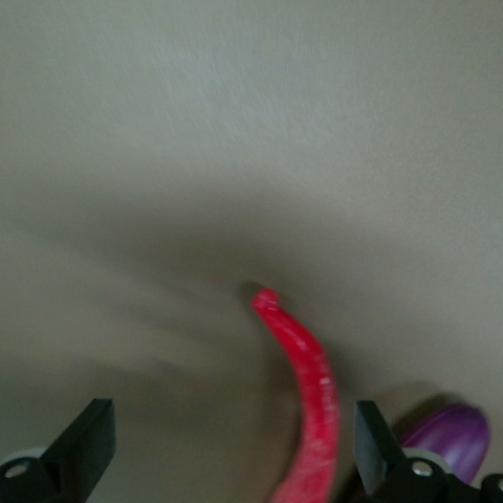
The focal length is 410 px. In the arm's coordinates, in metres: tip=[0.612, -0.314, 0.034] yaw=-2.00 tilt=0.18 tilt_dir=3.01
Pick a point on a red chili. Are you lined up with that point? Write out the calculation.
Red chili: pixel (307, 484)
Where the gripper would land: (236, 355)
Gap right in the picture ≈ 0.034 m
Gap up in the picture ≈ -0.062 m
Picture right, in the arm's axes = (cos(yaw), sin(yaw)) = (cos(-2.00), sin(-2.00)) = (-0.416, -0.909)
Picture up, in the arm's axes = (-sin(yaw), cos(yaw)) = (0.909, -0.416)
Move = gap right · picture right + gap up · picture up = 0.034 · (-0.416, -0.909) + (-0.062) · (0.909, -0.416) = (-0.071, -0.005) m
Target = tip + move = (0.612, -0.314) + (-0.071, -0.005) = (0.541, -0.319) m
Distance to move = √((-0.071)² + (-0.005)²) = 0.071 m
Lined up (within 0.02 m)? 0.071 ≥ 0.02, so no
